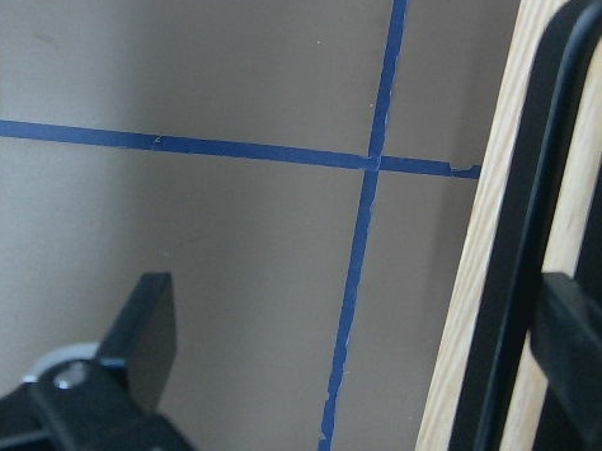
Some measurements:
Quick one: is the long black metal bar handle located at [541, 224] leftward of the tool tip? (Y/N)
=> N.
